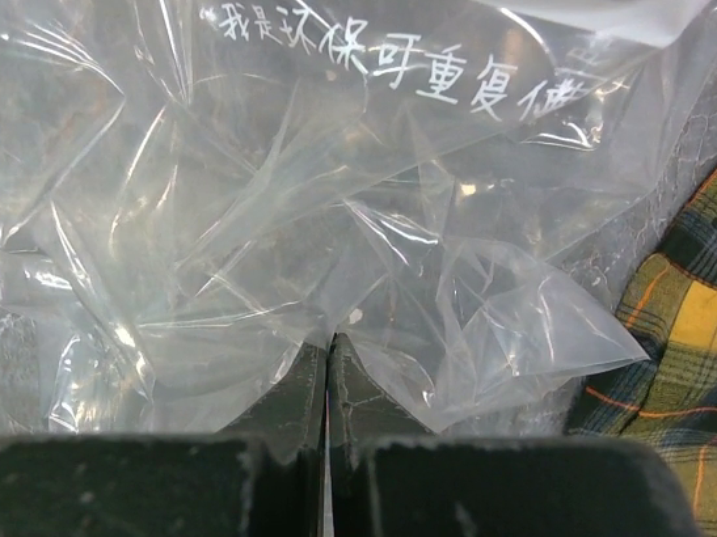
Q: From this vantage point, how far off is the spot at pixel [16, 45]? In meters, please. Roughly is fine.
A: 0.18 m
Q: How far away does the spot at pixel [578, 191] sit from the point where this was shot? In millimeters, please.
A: 226 mm
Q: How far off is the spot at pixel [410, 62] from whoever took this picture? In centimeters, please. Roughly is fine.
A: 20 cm
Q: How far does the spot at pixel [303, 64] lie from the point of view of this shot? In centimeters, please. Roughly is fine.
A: 20 cm
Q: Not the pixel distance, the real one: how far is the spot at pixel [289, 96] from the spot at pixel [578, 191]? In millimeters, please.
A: 129 mm
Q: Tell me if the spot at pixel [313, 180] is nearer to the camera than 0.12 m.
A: nope
